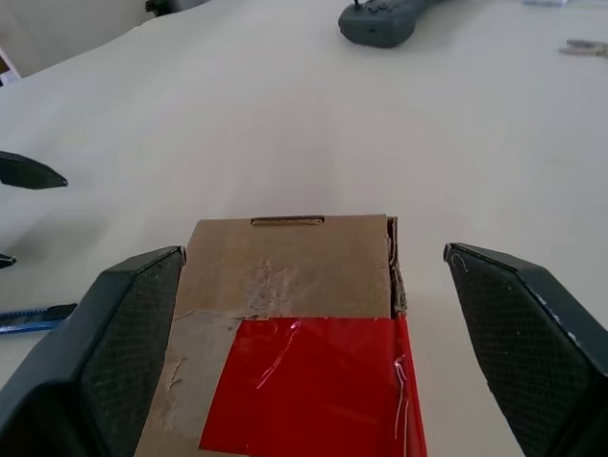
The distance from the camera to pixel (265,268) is 6.1 in.
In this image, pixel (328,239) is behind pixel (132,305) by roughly 3.5 in.
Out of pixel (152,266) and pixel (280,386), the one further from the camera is pixel (280,386).
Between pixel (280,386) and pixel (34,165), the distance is 10.5 in.
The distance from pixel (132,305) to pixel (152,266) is 0.5 in.
